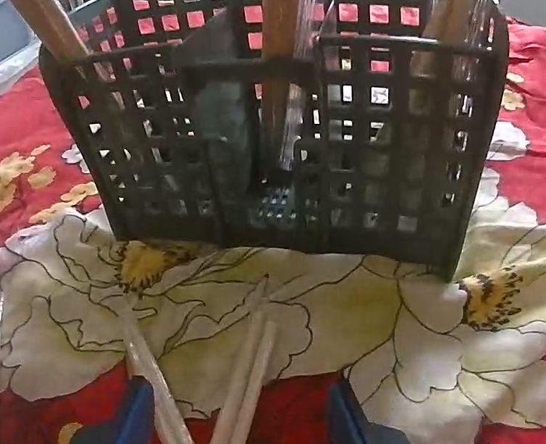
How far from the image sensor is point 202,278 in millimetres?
187

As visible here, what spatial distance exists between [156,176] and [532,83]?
308 mm

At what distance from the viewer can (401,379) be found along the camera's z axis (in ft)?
0.494

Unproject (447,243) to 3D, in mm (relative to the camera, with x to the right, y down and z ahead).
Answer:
(73, 7, 176)

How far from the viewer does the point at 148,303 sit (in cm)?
18.5

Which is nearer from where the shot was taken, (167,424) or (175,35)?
(167,424)

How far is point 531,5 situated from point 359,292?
174.9 centimetres

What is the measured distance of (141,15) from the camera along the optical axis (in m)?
0.207

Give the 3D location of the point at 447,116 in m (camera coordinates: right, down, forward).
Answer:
(0.060, -0.037, 0.142)

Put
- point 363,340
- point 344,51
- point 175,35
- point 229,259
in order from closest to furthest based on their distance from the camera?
1. point 344,51
2. point 363,340
3. point 229,259
4. point 175,35

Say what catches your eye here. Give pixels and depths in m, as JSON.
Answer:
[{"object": "black lattice utensil caddy", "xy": [281, 130], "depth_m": 0.165}]

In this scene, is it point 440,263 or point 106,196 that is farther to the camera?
point 106,196

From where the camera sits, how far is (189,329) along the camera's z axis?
173 mm

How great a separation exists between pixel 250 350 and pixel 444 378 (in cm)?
7.5

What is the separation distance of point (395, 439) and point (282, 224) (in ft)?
0.403

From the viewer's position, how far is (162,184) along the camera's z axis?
19.2 centimetres

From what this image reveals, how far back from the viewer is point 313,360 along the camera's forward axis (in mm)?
160

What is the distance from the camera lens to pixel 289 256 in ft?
0.620
